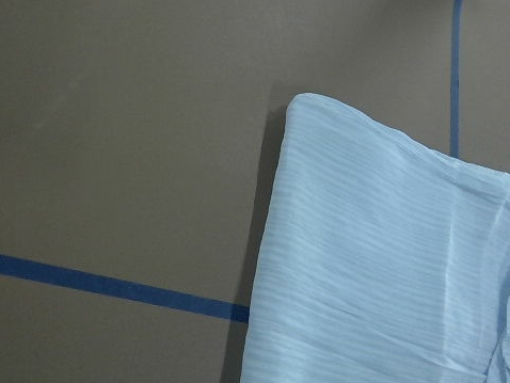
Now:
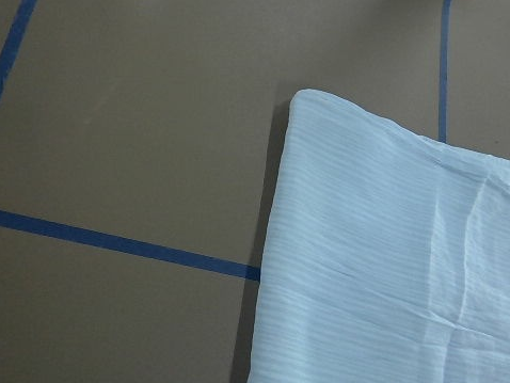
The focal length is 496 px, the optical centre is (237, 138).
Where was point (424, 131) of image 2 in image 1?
[435, 145]
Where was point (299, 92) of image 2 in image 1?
[297, 96]
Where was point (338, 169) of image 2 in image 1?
[341, 187]
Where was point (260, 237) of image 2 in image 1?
[250, 270]
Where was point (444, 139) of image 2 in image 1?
[456, 154]
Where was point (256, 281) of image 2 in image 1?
[243, 323]
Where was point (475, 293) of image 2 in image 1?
[492, 333]
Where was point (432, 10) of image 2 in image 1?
[443, 9]
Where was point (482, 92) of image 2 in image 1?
[496, 102]
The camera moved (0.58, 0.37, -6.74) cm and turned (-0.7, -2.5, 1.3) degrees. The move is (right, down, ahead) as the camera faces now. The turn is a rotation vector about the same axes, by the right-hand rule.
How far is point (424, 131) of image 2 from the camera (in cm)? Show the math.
Same point in image 1: (435, 145)
Lens distortion: small
Corrected for the turn = (435, 145) rotated by (0.7, 2.5, -1.3) degrees = (461, 134)
Parallax in x = 461 - 424 = 37 px
Pixels from centre = 461 - 237 = 224 px
Depth = (focal length · move right - pixels from centre · move ahead) / parallax = (496 · 0.58 - 224 · (-6.74)) / 37 = (287.68 - (-1509.76)) / 37 = 1797.44 / 37 = 48.6 cm
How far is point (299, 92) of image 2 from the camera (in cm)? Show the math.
Same point in image 1: (297, 96)
Lens distortion: small
Corrected for the turn = (297, 96) rotated by (0.7, 2.5, -1.3) degrees = (318, 88)
Parallax in x = 318 - 299 = 19 px
Pixels from centre = 318 - 237 = 81 px
Depth = (focal length · move right - pixels from centre · move ahead) / parallax = (496 · 0.58 - 81 · (-6.74)) / 19 = (287.68 - (-545.94)) / 19 = 833.62 / 19 = 43.9 cm
